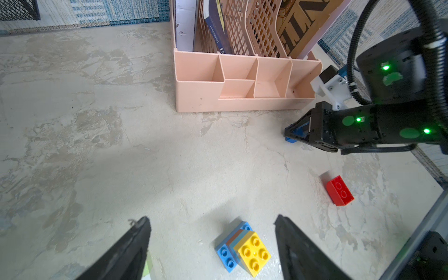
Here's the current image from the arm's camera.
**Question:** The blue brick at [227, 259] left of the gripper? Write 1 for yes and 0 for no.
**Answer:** 0

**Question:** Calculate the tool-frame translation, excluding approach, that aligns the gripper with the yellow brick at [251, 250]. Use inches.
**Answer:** right: 1.6 inches; down: 4.5 inches

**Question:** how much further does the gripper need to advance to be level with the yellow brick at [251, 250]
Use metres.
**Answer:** 0.049 metres

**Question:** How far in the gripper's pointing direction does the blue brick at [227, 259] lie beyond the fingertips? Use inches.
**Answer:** 2.7 inches

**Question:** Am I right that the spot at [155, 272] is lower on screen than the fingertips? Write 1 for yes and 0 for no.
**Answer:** 1

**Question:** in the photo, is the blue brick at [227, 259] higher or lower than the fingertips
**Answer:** lower

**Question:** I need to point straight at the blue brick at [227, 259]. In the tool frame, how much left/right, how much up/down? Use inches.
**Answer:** right: 0.7 inches; down: 6.7 inches

